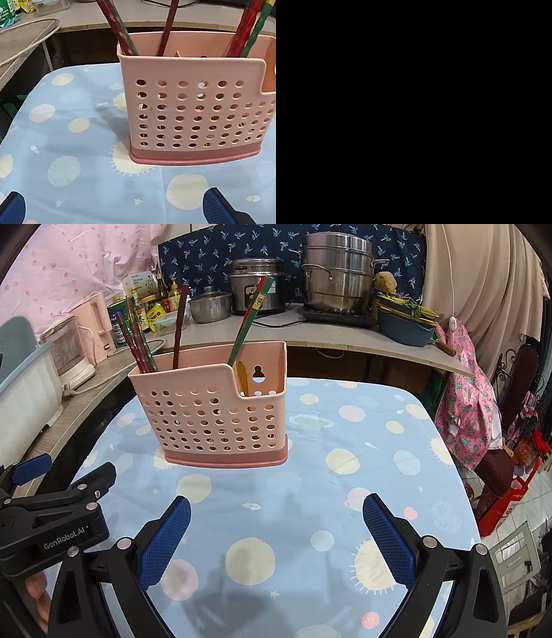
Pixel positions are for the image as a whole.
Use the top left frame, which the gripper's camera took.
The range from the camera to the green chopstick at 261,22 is 0.185 metres.
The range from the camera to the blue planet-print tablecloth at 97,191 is 0.244 metres.
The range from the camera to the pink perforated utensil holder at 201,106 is 0.215 metres.
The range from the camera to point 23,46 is 0.427 metres.
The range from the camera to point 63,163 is 0.275 metres.
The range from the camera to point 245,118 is 0.225 metres.
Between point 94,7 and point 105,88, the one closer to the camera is point 105,88.
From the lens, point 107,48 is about 0.737 metres away.
